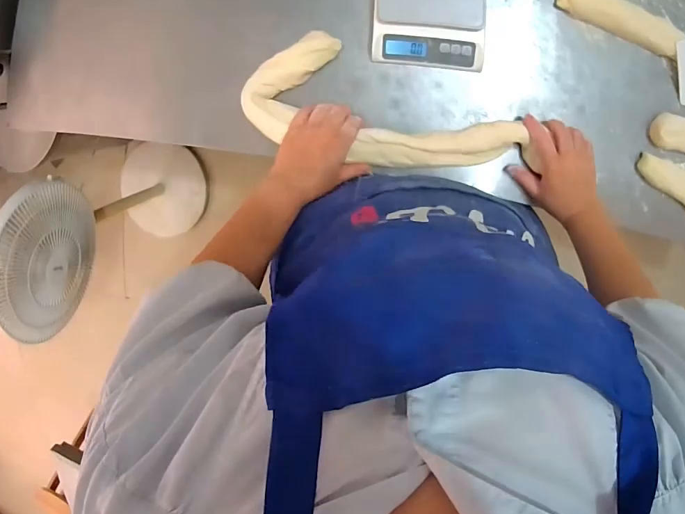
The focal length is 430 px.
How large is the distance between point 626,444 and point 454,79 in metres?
0.491

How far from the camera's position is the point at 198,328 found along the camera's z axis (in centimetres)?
30.5

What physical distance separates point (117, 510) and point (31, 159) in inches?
42.45

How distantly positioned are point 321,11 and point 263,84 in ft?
0.427

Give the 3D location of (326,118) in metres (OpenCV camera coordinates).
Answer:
(-0.020, -0.173, 0.518)

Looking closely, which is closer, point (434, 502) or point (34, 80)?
point (434, 502)

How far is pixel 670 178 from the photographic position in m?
0.522

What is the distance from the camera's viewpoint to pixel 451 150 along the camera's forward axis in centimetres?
53.6

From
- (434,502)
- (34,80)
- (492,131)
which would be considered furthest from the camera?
(34,80)

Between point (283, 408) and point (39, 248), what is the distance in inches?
28.84

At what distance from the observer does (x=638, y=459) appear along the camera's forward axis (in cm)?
16.0

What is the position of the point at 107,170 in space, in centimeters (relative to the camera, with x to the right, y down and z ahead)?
(-84.5, -30.4, 135.9)

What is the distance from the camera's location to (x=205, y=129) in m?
0.590

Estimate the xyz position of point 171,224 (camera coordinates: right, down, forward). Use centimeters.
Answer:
(-59.5, -11.2, 141.6)

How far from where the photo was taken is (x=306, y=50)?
51.2 cm

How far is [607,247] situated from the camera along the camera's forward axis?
0.464 m

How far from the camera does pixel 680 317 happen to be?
31.5 centimetres

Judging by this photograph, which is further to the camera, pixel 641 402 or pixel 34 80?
pixel 34 80

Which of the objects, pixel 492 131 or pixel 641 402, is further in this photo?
pixel 492 131

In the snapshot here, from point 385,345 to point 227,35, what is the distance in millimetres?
516

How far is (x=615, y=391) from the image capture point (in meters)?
0.181

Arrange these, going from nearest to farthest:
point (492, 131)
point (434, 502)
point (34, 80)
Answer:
point (434, 502), point (492, 131), point (34, 80)

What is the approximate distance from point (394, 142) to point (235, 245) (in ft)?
0.808
